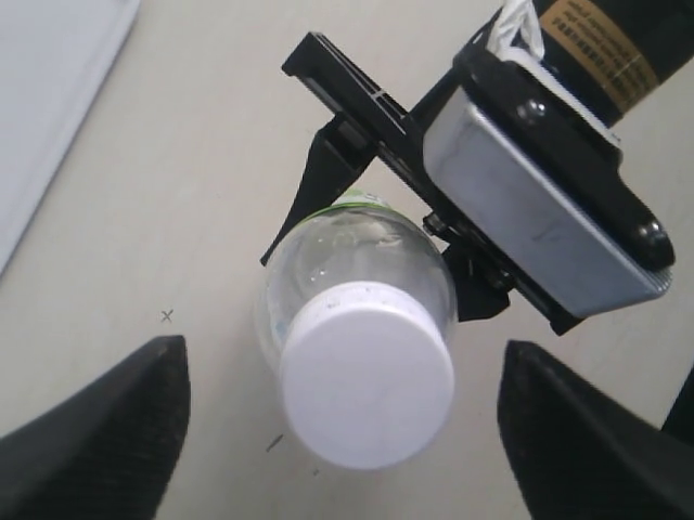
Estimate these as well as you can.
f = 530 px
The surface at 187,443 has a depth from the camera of 0.329 metres.
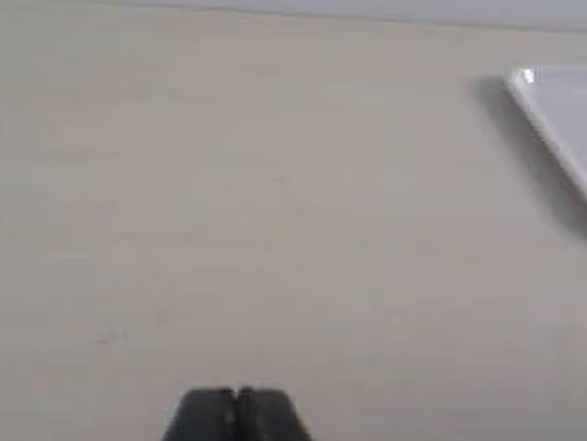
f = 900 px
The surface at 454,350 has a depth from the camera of 0.396 metres.
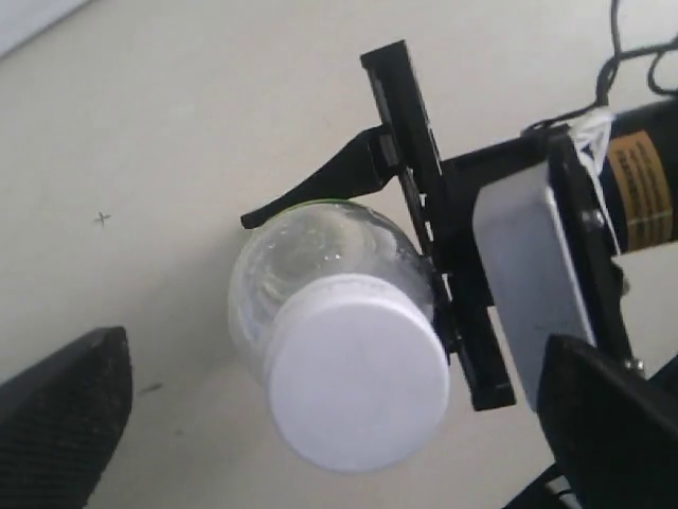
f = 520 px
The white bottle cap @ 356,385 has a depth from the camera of 0.102 metres.
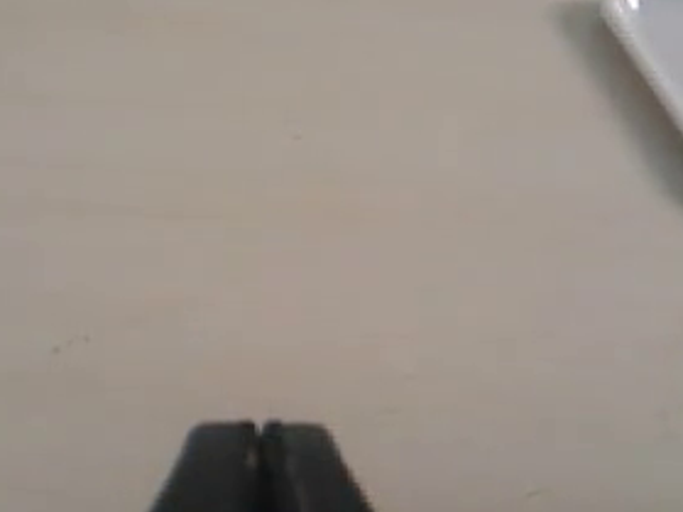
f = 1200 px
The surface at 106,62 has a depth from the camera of 0.517 metres.
